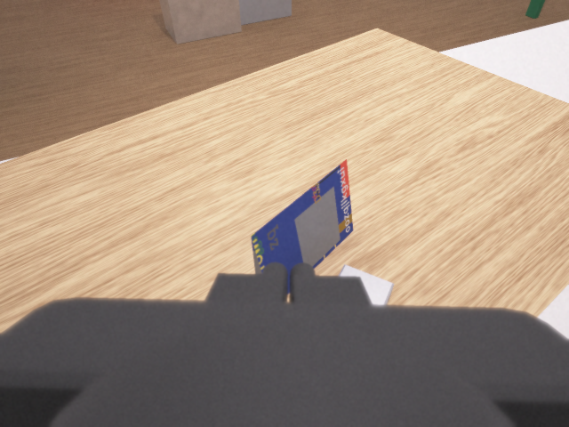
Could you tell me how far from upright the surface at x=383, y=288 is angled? 90°.
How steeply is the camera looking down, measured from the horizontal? 45°.
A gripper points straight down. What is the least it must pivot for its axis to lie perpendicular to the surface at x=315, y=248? 78°.
